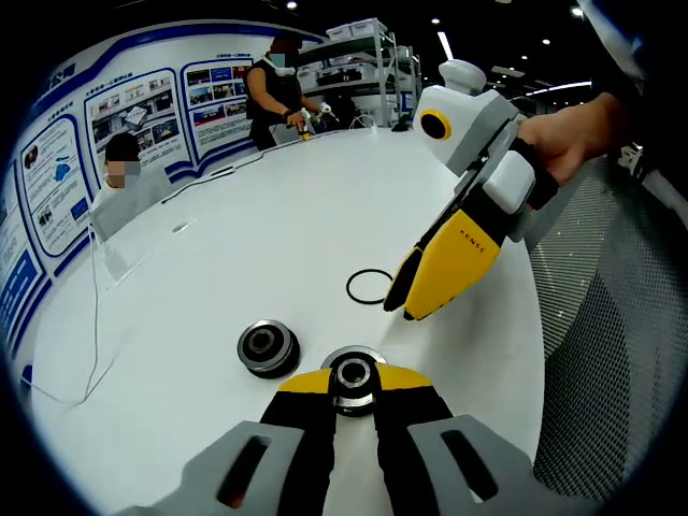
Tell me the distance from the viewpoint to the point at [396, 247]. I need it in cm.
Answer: about 24.6 cm
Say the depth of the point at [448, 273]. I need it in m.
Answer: about 0.093 m
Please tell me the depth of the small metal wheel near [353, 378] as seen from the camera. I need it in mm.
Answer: about 121 mm
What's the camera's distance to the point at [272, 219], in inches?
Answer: about 13.3 in
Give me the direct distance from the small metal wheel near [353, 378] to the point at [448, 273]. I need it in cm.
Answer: about 8.1 cm
